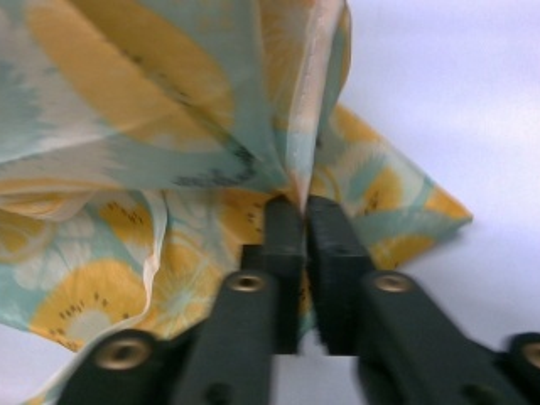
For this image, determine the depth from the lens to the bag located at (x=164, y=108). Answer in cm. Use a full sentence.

The bag located at (x=164, y=108) has a depth from the camera of 10.3 centimeters.

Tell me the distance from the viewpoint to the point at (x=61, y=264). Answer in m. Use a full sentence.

The distance from the camera to the point at (x=61, y=264) is 0.157 meters.

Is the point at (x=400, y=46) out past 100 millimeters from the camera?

yes

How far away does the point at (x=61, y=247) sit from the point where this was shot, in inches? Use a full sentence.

The camera sees the point at (x=61, y=247) at a depth of 6.2 inches.

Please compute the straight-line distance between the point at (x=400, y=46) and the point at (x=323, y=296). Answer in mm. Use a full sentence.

Going straight from the point at (x=400, y=46) to the point at (x=323, y=296) covers 182 millimeters.

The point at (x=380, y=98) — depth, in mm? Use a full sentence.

The point at (x=380, y=98) is at a depth of 188 millimeters.

